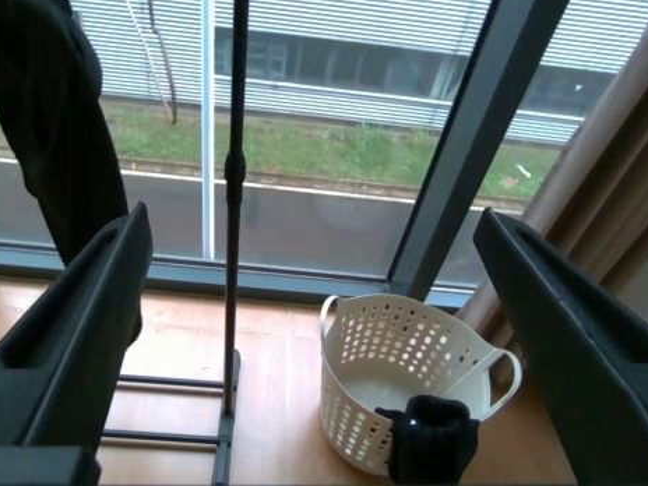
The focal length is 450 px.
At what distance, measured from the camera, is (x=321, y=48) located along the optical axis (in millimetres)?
1210

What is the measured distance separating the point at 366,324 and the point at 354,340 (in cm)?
5.8

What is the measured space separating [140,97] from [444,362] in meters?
1.13

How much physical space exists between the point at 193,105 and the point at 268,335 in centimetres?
74.8

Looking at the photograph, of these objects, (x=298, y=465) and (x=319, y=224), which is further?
(x=319, y=224)

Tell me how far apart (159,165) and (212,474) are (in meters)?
0.91

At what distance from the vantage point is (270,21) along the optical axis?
115.4 cm

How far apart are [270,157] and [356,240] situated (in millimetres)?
475

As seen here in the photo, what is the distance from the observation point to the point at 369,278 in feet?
5.71

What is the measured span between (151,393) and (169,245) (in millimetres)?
569

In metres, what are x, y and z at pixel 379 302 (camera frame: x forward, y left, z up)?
(1.274, -0.150, -0.164)

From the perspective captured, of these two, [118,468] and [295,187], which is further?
[295,187]

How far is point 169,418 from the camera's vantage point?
1.20 m

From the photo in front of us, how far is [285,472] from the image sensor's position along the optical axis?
3.740 feet

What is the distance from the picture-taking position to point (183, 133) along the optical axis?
132.7cm

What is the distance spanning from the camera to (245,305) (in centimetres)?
152.1

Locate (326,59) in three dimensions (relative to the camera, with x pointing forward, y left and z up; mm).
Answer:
(1232, -4, 499)

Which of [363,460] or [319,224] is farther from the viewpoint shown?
[319,224]

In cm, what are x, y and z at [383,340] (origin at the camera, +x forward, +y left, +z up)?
(135.2, -17.2, -28.6)

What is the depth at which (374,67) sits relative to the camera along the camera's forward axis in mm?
1262

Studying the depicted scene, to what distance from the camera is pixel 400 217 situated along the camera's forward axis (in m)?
1.62
